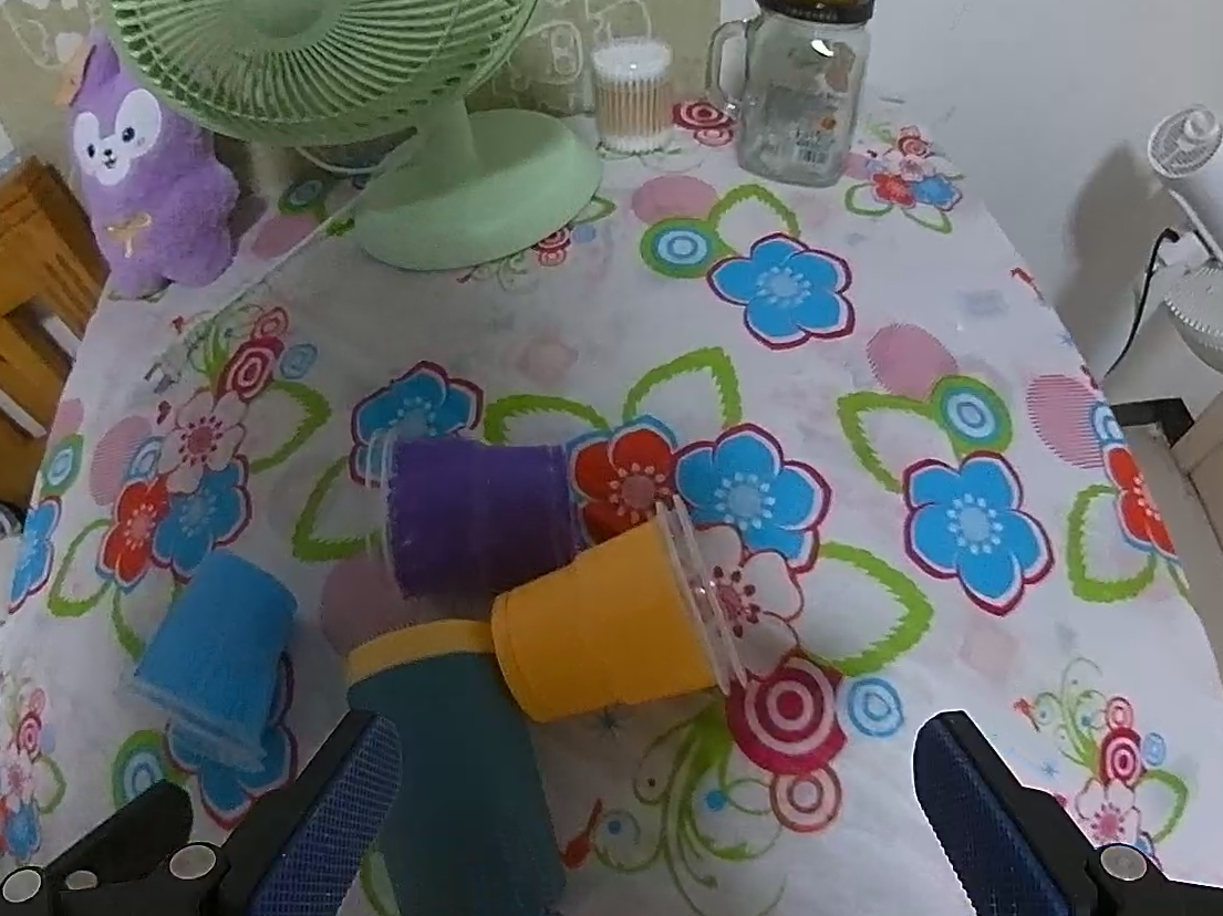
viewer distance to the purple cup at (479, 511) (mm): 256
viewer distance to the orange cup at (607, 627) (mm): 230
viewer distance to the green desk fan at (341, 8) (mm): 197
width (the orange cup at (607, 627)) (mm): 58
